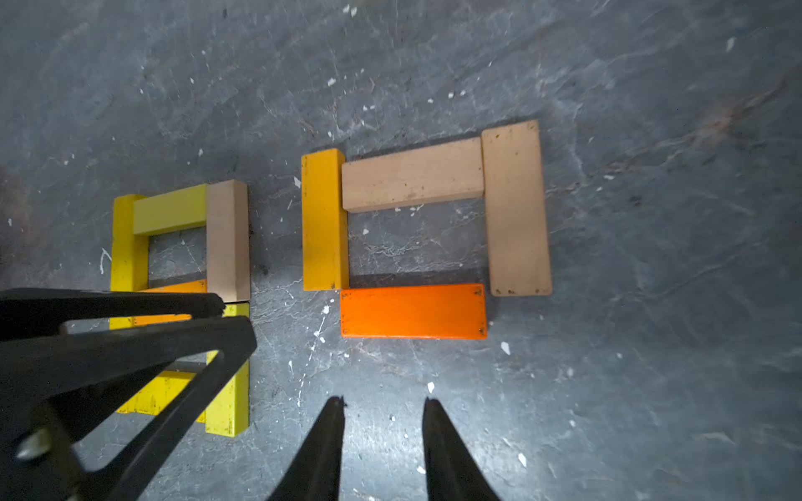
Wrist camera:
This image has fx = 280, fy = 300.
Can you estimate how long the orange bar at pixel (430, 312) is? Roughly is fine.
I make the orange bar at pixel (430, 312) about 9 cm.
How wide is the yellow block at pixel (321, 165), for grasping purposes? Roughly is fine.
3 cm
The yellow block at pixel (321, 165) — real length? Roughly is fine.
It comes to about 9 cm.
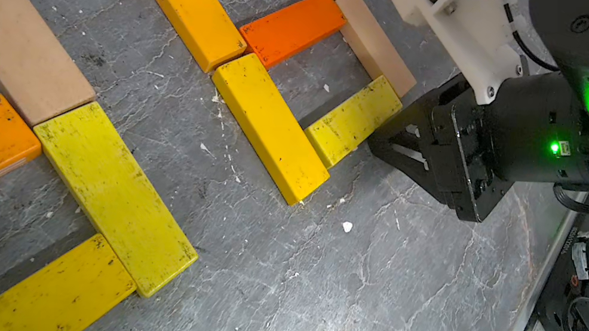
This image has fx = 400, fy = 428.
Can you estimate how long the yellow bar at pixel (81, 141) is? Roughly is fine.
I make the yellow bar at pixel (81, 141) about 9 cm.
